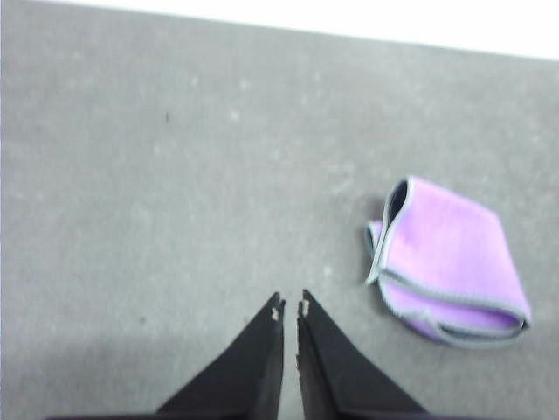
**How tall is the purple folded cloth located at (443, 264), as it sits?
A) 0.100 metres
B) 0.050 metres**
B

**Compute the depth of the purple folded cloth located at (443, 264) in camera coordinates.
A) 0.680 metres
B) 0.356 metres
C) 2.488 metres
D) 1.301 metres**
B

